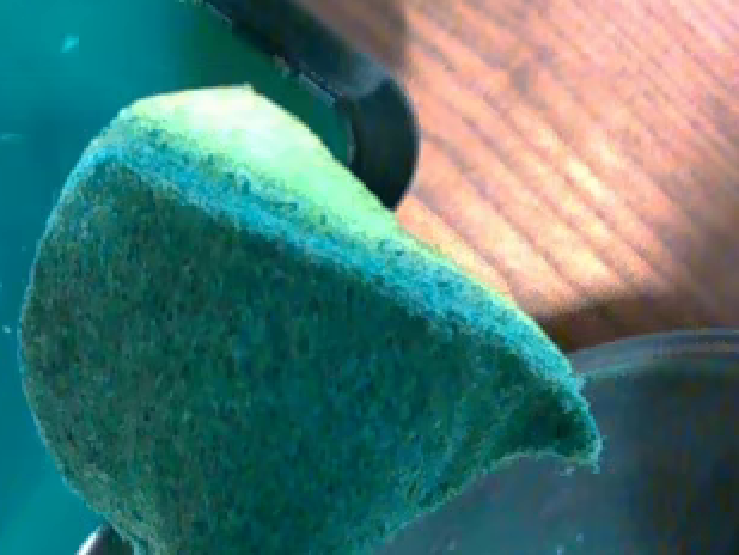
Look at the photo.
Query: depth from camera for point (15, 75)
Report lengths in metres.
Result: 0.215 m, roughly.
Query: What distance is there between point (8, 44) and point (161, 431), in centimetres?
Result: roughly 18.0 cm
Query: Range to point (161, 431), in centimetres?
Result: It's about 7.5 cm away.
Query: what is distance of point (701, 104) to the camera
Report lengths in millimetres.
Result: Approximately 302 mm.
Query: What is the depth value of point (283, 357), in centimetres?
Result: Roughly 7.3 cm from the viewpoint.
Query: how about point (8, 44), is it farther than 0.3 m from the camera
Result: nope
